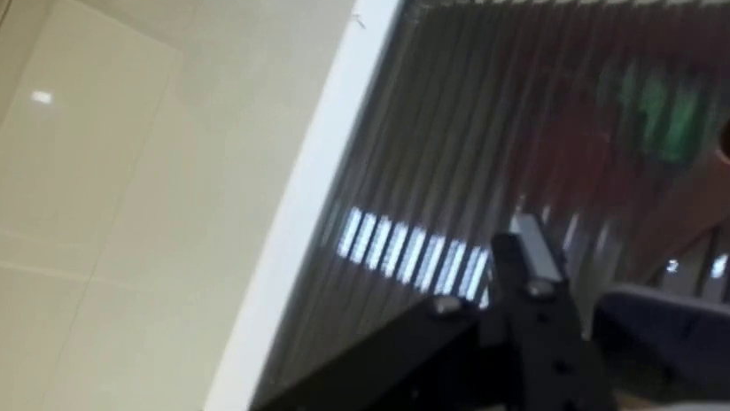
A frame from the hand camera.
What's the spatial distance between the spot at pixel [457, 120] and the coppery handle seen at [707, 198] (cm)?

11 cm

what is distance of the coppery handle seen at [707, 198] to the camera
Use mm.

180 mm

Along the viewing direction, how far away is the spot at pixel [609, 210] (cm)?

21 cm

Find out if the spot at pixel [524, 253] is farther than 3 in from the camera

yes

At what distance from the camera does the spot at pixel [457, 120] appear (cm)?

26 cm

